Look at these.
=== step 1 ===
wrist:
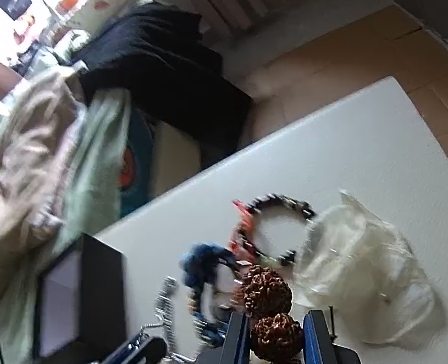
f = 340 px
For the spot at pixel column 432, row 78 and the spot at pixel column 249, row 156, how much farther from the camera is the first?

~18.0 inches

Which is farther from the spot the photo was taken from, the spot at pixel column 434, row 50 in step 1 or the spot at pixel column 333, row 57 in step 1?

the spot at pixel column 333, row 57 in step 1

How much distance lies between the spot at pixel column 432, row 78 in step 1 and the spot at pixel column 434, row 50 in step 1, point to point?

~5.3 inches

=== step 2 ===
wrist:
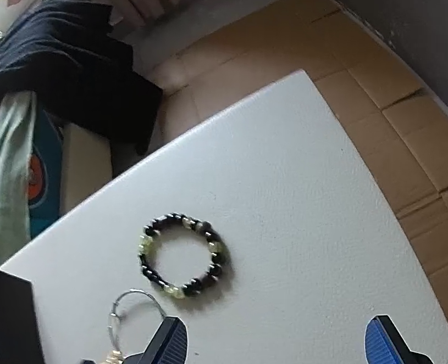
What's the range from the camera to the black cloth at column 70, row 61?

~30.6 inches

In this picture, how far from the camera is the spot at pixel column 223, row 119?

~10.4 inches

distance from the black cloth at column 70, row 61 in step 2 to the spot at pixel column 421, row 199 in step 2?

~34.4 inches

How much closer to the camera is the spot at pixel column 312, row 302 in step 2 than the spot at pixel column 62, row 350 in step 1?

3.3 inches

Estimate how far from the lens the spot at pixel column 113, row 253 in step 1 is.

~13.5 inches

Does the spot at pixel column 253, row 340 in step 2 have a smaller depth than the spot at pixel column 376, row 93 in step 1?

yes

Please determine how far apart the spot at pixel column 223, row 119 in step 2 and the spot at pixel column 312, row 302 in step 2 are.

~6.1 inches

